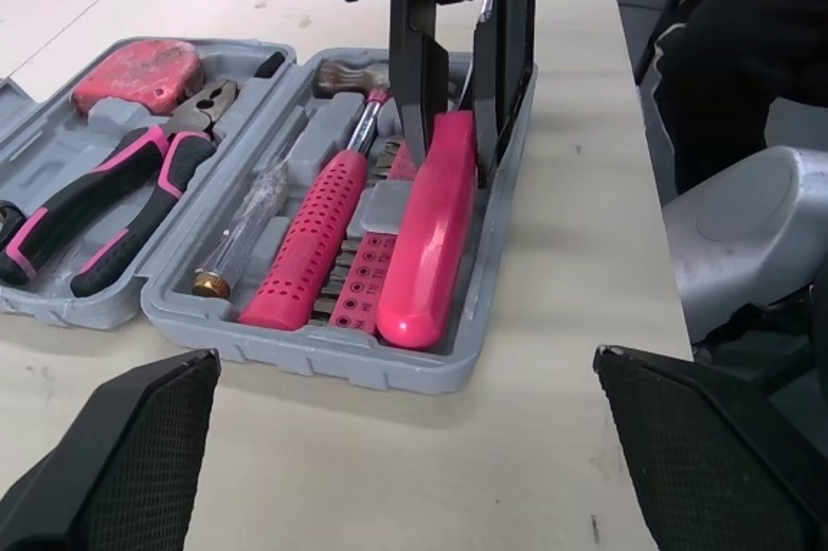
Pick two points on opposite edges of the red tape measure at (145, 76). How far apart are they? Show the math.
Real span ≈ 6.2 cm
Edges: (82, 79), (204, 75)
Apparent span = sqrt((204 - 82)^2 + (79 - 75)^2) = 122 px
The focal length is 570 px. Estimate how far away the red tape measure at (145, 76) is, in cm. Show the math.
Distance from the camera = focal length * real span / apparent span = 570 * 6.2 / 122 = 29.0 cm
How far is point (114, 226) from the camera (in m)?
0.239
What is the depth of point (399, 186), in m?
0.217
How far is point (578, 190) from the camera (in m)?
0.239
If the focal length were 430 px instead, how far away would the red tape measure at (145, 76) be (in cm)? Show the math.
Distance from the camera = focal length * real span / apparent span = 430 * 6.2 / 122 = 21.9 cm
